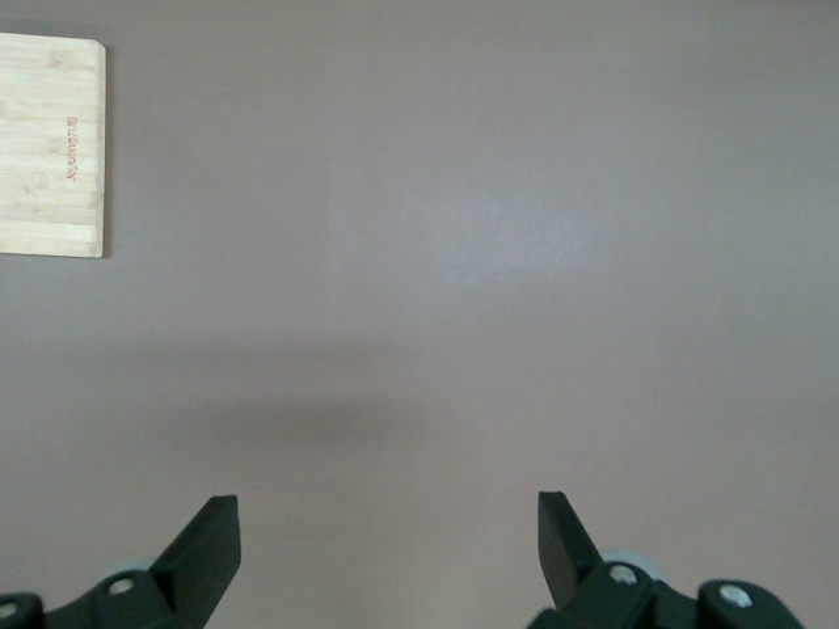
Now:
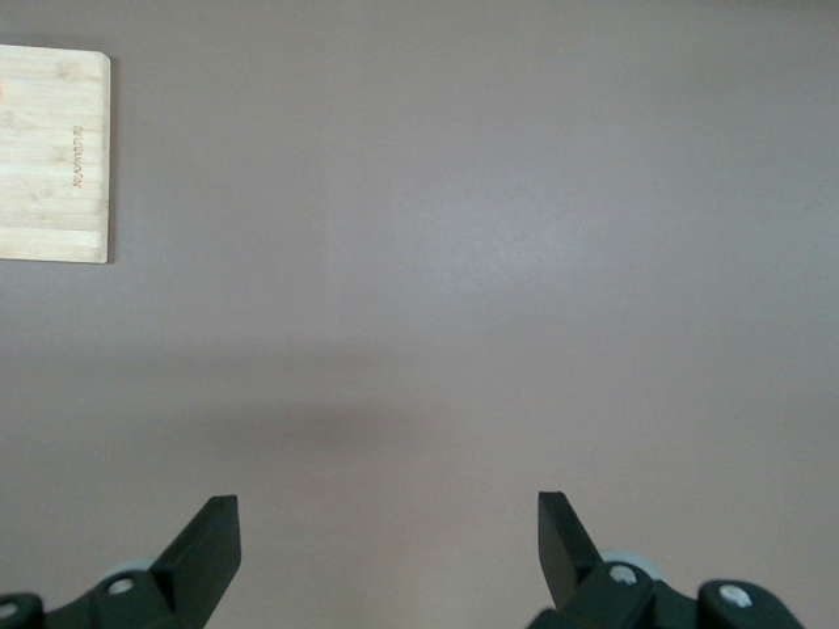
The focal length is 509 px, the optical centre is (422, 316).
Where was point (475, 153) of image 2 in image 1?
[479, 147]
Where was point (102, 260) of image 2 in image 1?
[98, 254]
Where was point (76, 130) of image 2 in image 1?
[70, 121]
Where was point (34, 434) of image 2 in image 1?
[28, 432]
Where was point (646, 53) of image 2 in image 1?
[656, 44]
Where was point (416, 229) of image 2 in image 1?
[418, 225]
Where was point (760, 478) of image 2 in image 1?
[768, 480]
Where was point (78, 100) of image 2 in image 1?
[72, 90]
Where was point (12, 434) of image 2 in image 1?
[6, 432]
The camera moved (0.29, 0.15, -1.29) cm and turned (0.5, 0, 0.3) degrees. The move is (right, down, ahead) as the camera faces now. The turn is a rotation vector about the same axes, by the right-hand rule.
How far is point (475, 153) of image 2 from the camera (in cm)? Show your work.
Same point in image 1: (479, 147)
Lens distortion: small
Corrected for the turn = (479, 147) rotated by (-0.5, 0, -0.3) degrees = (478, 152)
Disparity in x = 478 - 475 = 3 px, too small to triangulate
Depth by eye ≈ 60.3 cm
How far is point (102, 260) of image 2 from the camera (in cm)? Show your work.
Same point in image 1: (98, 254)
Lens distortion: small
Corrected for the turn = (98, 254) rotated by (-0.5, 0, -0.3) degrees = (98, 260)
Disparity in x = 98 - 102 = -4 px, too small to triangulate
Depth by eye ≈ 59.0 cm
